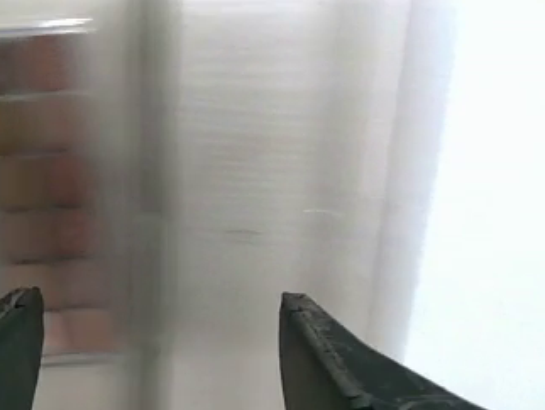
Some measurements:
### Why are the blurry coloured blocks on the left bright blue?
They're reddish-brown, not blue.

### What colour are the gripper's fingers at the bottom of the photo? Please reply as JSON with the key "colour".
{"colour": "dark grey"}

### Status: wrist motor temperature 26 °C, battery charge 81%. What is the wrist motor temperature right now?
The wrist motor temperature is 26 °C.

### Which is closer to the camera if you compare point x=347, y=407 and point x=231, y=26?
point x=347, y=407

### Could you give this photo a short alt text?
Blurry gripper view of a pale surface

